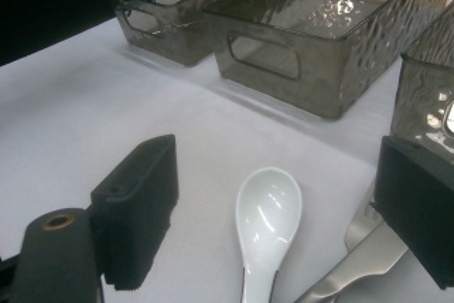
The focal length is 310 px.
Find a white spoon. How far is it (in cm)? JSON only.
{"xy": [268, 218], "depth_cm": 20.5}
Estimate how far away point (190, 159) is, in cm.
26.0
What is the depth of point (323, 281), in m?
0.161
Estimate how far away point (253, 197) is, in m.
0.218
